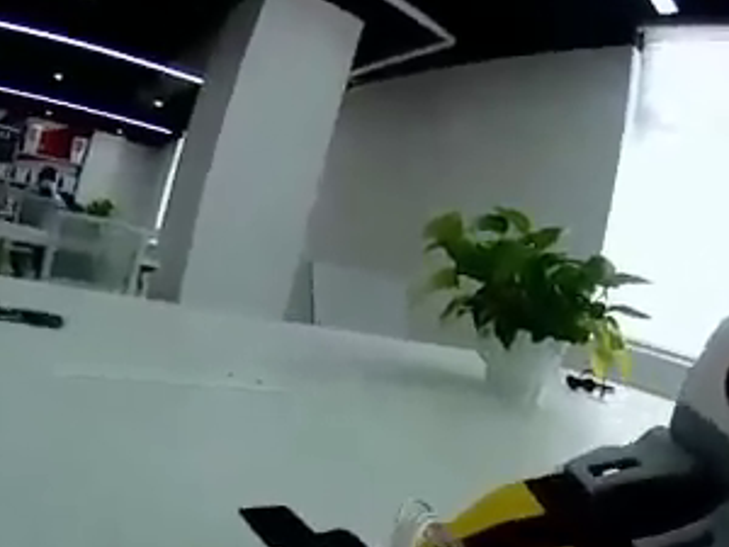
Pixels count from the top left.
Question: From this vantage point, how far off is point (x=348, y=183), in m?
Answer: 4.14

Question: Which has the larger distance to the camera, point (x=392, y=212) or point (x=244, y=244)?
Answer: point (x=392, y=212)

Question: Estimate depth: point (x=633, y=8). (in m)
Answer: 2.40

